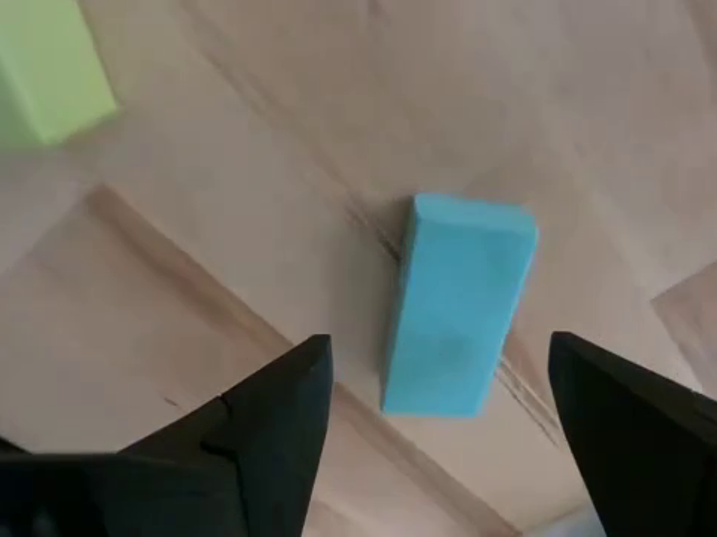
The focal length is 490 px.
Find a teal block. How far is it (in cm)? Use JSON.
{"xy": [472, 237], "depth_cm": 11.2}
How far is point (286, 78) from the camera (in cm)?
10.5
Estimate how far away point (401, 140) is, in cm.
11.3
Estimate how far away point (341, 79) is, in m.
0.106
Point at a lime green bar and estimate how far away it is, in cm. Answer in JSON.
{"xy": [11, 87], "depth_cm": 7.5}
